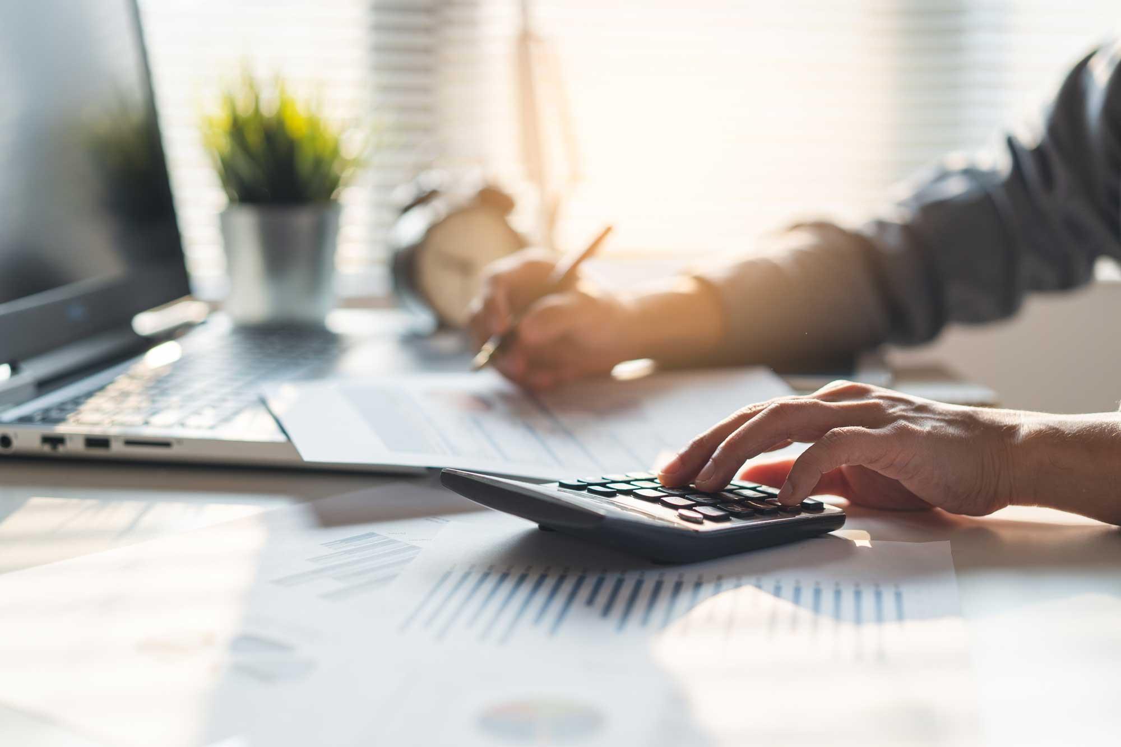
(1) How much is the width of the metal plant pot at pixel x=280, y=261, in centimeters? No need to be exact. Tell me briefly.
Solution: It's about 9 cm across.
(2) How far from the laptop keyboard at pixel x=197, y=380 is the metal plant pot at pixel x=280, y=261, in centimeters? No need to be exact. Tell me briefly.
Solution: About 26 cm apart.
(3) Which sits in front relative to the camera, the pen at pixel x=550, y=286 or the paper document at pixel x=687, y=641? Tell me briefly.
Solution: The paper document is in front.
